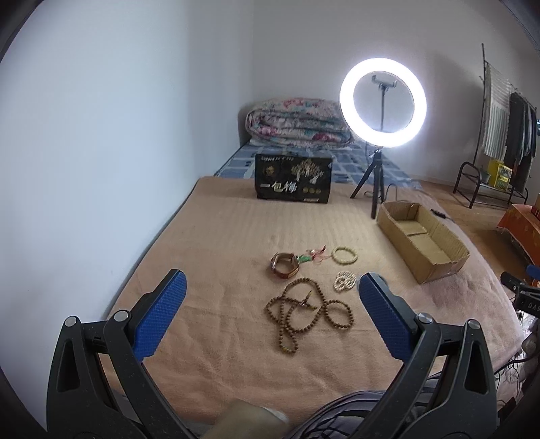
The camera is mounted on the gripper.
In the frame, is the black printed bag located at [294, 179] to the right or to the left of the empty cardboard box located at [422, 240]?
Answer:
left
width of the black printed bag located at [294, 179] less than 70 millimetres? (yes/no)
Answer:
no
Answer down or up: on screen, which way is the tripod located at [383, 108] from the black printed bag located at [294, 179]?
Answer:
up
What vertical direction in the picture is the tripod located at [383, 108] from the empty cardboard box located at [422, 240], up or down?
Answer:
up
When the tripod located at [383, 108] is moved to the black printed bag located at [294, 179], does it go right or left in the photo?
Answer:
left
